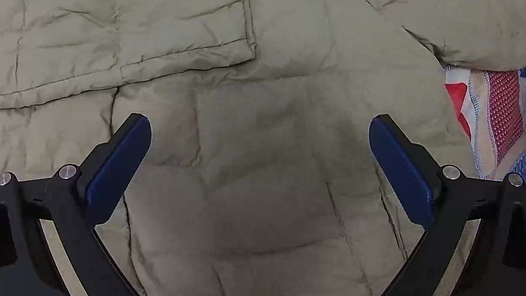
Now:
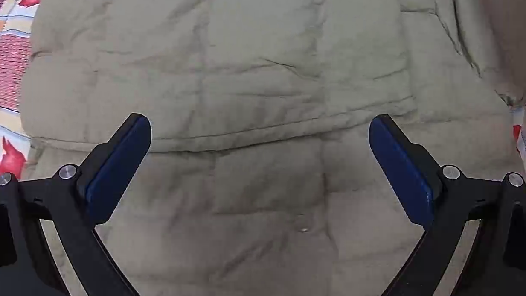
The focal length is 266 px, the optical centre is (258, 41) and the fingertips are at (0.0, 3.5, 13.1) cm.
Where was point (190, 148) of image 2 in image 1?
[12, 105]
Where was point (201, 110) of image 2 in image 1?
[16, 67]
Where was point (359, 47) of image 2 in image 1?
out of view
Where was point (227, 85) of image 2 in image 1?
[33, 40]
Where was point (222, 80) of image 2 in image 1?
[31, 36]
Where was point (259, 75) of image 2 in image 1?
[57, 26]
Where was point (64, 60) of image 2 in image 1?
out of view
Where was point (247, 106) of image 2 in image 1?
[45, 59]
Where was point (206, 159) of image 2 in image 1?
[25, 116]
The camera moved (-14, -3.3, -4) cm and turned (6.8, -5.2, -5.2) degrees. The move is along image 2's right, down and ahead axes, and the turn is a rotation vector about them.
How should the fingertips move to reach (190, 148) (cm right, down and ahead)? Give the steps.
In image 1: (12, 105)
Lens distortion: too large to triangulate
Depth by eye ~ 19.4 cm
Right of the camera ~ -5.4 cm
Down from the camera ~ 8.5 cm
Offset = (right, down, depth) - fingertips = (-5.4, 8.5, 19.4) - (0.0, 3.5, 13.1) = (-5.4, 5.0, 6.3) cm
Between the fingers? no
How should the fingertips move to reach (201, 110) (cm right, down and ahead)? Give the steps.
In image 1: (16, 67)
Lens distortion: too large to triangulate
Depth by eye ~ 19.3 cm
Right of the camera ~ -4.3 cm
Down from the camera ~ 5.2 cm
Offset = (right, down, depth) - fingertips = (-4.3, 5.2, 19.3) - (0.0, 3.5, 13.1) = (-4.3, 1.7, 6.2) cm
Between the fingers? no
